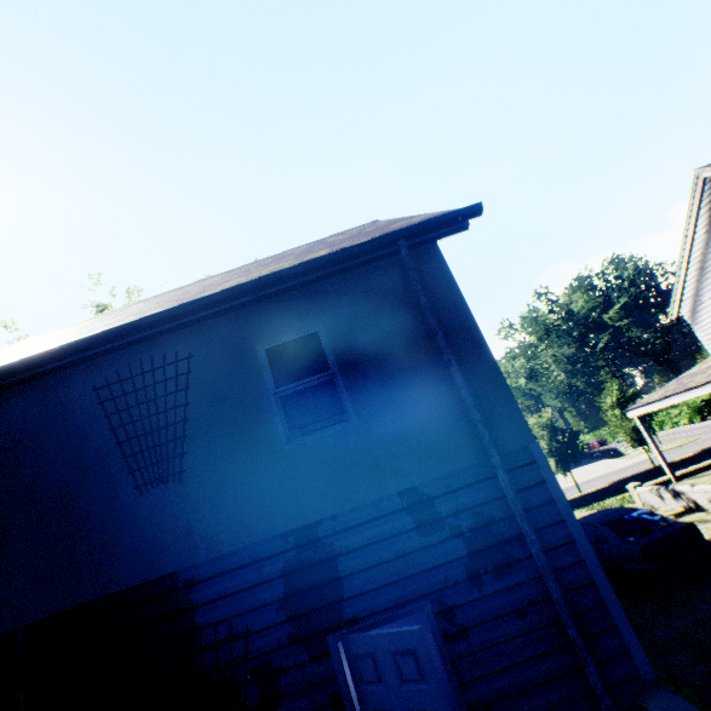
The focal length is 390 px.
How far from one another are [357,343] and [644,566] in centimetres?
881

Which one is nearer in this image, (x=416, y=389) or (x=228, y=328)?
(x=416, y=389)

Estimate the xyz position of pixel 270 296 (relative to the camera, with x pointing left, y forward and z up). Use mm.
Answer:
(1289, 5892, 896)

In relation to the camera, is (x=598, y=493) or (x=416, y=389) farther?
(x=598, y=493)

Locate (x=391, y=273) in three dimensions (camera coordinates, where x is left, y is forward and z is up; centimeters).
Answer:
(-55, 595, 125)

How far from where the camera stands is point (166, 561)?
478 centimetres

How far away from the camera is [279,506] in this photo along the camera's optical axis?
16.1 feet

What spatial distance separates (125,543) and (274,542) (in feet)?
6.44

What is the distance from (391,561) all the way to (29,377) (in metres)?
5.81

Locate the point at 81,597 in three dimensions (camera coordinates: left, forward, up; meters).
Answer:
(3.42, 4.71, -3.03)

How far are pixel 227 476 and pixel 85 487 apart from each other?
78.1 inches

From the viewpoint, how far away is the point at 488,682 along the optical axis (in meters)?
4.14

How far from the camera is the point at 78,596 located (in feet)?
15.5

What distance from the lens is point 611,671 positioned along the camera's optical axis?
410 centimetres

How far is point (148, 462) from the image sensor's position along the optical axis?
523cm

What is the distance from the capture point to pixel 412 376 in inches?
212

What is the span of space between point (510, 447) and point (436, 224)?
327 centimetres

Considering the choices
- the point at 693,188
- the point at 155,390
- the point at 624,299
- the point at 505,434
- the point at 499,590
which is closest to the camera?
the point at 499,590

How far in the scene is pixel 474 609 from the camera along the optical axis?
438 cm

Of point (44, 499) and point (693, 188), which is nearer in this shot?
point (44, 499)

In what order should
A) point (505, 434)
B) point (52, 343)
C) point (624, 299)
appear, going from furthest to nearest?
point (624, 299)
point (52, 343)
point (505, 434)

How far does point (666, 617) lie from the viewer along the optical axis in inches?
308

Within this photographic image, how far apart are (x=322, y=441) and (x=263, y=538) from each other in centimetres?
140
